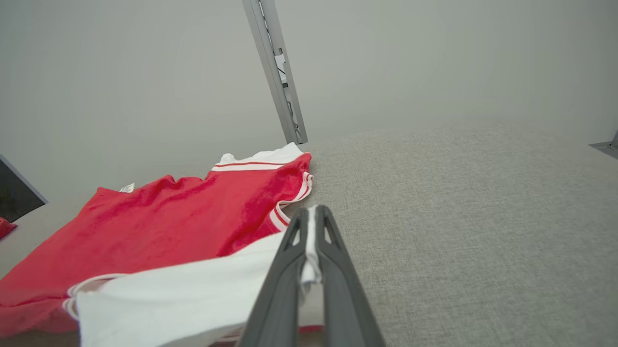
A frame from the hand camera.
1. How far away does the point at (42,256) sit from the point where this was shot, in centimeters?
27.7
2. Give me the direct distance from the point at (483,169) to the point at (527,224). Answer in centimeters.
8.6
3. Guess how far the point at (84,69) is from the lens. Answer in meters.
0.626
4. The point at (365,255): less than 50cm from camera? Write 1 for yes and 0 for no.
1
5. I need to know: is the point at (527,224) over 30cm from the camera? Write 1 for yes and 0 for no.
0
